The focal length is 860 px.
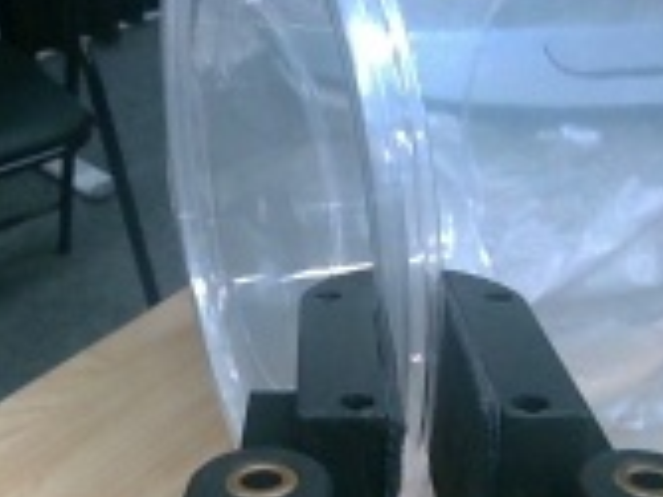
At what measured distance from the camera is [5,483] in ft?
1.414

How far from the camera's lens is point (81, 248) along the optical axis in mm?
1646

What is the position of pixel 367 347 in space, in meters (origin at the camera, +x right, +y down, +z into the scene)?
(0.004, 0.011, 0.092)

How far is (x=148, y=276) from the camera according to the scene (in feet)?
4.329

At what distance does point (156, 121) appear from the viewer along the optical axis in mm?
2072

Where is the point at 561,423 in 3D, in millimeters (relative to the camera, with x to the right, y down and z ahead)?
(21, 16, 77)

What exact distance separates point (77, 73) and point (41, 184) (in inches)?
24.78

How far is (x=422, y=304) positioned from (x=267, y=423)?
3.1cm

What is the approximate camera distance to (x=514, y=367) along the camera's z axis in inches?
3.35

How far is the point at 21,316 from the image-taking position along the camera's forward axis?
148.6 centimetres

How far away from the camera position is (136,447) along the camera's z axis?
0.451 m

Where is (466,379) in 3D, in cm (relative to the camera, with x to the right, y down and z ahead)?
(1.4, 1.3, 8.7)

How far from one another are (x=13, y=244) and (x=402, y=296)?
1666 mm

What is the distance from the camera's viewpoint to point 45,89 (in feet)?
3.975

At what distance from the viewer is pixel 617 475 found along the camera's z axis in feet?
0.237

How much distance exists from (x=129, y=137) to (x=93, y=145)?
0.088 meters
